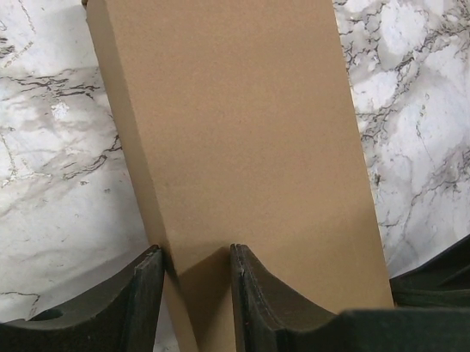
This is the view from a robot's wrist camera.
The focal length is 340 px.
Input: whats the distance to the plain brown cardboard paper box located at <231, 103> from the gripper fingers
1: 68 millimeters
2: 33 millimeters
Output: 1
